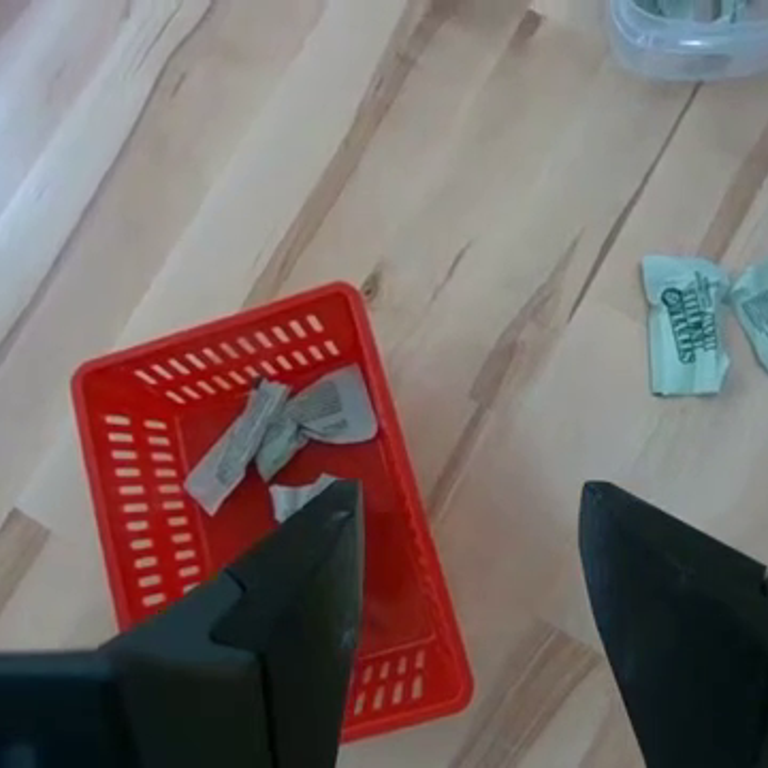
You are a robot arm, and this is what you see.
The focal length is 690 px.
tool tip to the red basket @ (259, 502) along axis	16.3 cm.
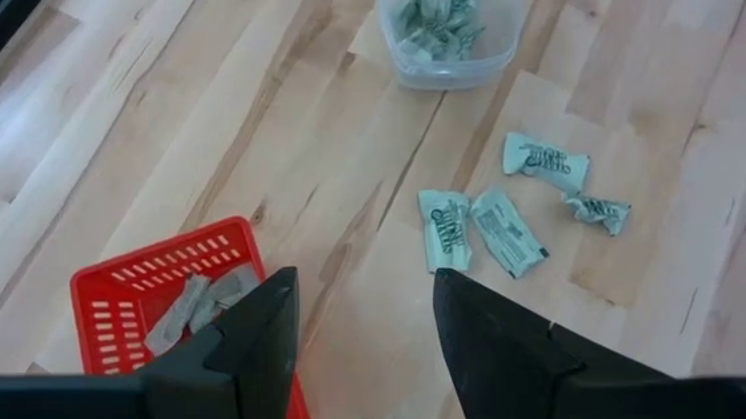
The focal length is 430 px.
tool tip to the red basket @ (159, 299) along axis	16.7 cm.
